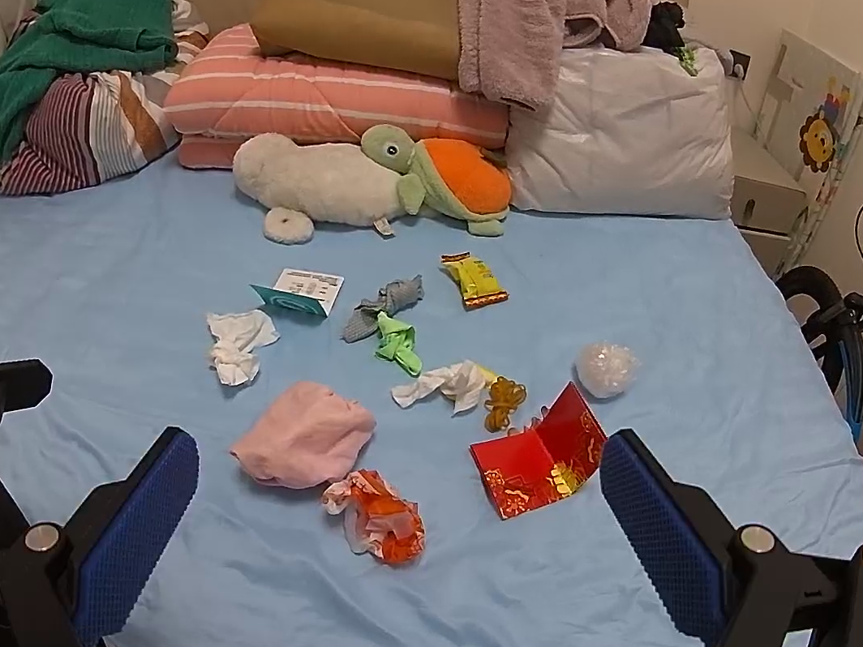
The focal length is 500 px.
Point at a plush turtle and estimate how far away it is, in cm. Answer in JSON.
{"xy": [447, 175], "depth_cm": 75.0}
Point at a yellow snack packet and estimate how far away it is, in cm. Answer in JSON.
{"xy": [474, 277], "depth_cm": 67.4}
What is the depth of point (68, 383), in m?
0.523
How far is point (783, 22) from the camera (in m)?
1.052
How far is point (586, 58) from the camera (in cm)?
71.0
